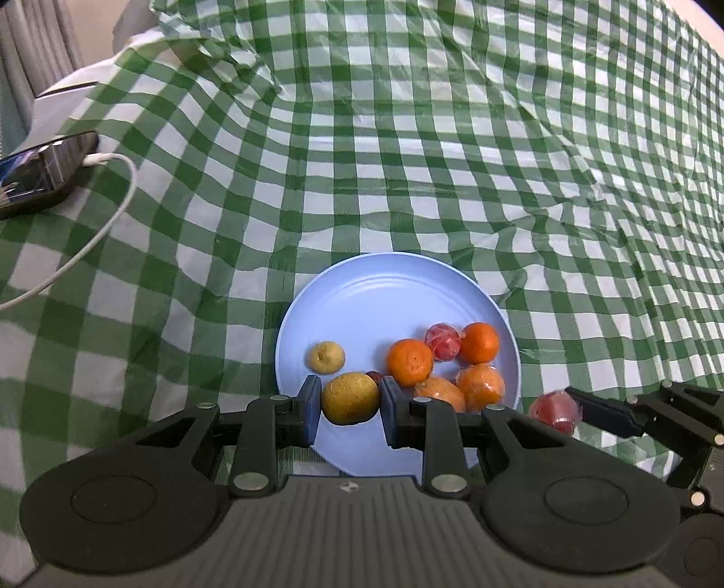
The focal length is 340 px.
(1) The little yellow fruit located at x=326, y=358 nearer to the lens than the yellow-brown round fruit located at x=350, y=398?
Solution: no
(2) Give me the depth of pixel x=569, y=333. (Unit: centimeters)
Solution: Around 29.7 centimeters.
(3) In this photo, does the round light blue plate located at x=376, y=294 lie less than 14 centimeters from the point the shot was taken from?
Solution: no
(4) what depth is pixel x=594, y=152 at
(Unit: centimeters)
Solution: That's 45.5 centimeters.
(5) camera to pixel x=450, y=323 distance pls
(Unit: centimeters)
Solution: About 29.2 centimeters.
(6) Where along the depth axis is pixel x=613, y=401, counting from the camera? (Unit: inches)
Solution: Its depth is about 5.4 inches.
